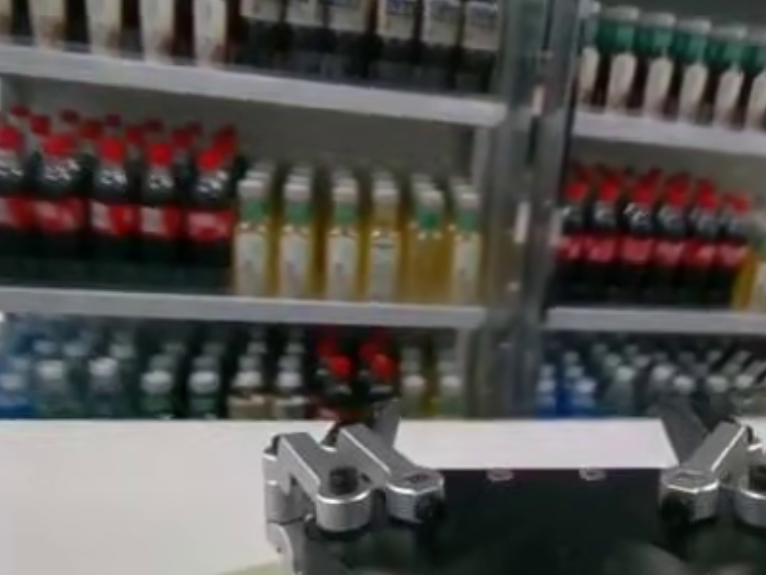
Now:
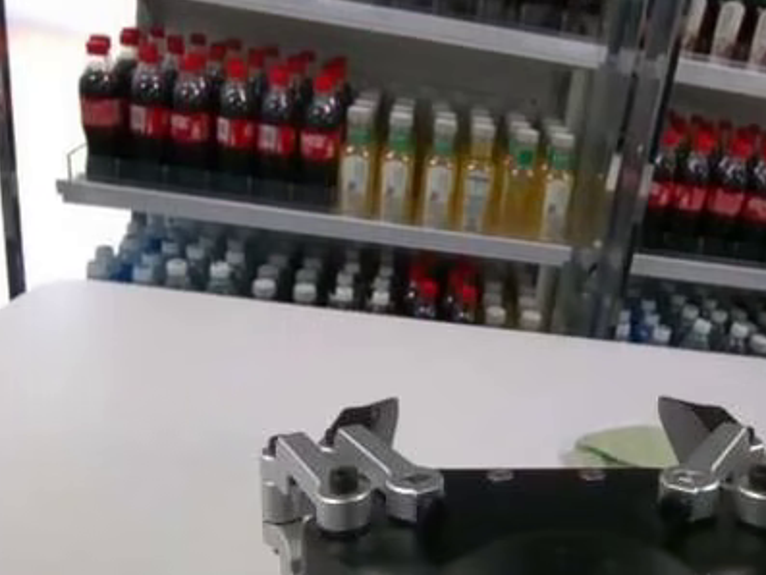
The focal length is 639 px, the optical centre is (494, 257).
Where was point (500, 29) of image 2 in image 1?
[395, 93]
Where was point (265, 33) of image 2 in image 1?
[143, 109]
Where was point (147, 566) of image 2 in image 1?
out of view
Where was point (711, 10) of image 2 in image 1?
[603, 64]
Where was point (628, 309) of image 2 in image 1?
[550, 364]
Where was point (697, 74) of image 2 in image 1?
[595, 126]
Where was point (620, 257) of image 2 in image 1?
[536, 313]
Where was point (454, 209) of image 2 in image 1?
[361, 279]
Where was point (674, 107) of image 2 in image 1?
[575, 159]
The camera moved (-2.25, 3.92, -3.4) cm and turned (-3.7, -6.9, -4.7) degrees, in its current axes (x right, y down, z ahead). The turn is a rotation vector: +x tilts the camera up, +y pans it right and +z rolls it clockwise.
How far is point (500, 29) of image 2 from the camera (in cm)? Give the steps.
In image 1: (395, 93)
Lens distortion: small
With the camera's turn undone = (395, 93) rotated by (3.7, 6.9, 4.7) degrees = (487, 46)
Disparity in y = 46 − 29 = 17 px
Pixels from centre = 46 − 257 = -211 px
Depth = (focal length × move down − pixels from centre × move ahead) / disparity = (639 × 3.92 − (-211) × (-3.4)) / 17 = (2504.88 − 717.4) / 17 = 1787.48 / 17 = 105.1 cm
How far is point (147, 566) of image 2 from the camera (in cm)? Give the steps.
In image 1: out of view, so can't triangulate
Depth by eye ≈ 32.2 cm
